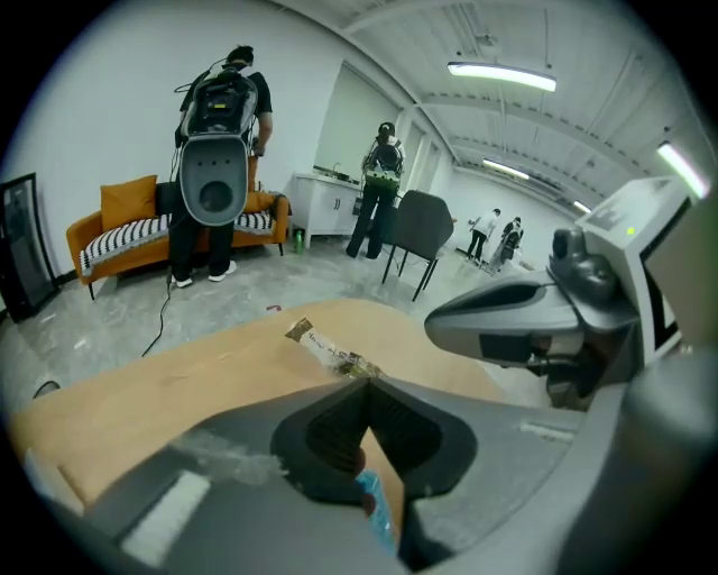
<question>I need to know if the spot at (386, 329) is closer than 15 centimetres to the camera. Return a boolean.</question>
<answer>False</answer>
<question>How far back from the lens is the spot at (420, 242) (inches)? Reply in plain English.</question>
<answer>The z-distance from the camera to the spot at (420, 242) is 44.5 inches.</answer>
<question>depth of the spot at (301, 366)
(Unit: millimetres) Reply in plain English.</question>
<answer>In camera coordinates, the spot at (301, 366) has a depth of 220 millimetres.</answer>
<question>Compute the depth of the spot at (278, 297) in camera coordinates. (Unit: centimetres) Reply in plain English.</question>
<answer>The range from the camera to the spot at (278, 297) is 100.3 centimetres.</answer>
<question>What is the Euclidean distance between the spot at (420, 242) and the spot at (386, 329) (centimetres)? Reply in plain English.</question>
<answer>The spot at (420, 242) and the spot at (386, 329) sit about 97.0 centimetres from each other.</answer>
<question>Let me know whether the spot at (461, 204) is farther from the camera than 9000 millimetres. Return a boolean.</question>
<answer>False</answer>
